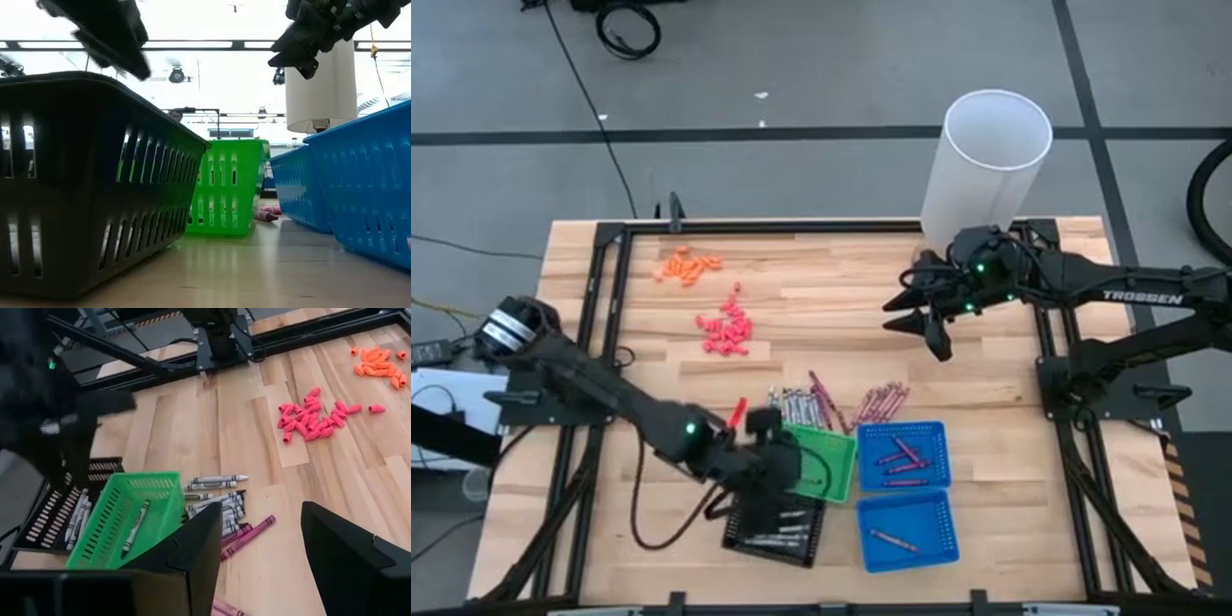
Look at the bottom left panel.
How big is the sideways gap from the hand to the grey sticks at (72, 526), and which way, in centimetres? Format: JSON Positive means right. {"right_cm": -26}
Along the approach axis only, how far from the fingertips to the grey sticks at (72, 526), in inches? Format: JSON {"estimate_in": 10}
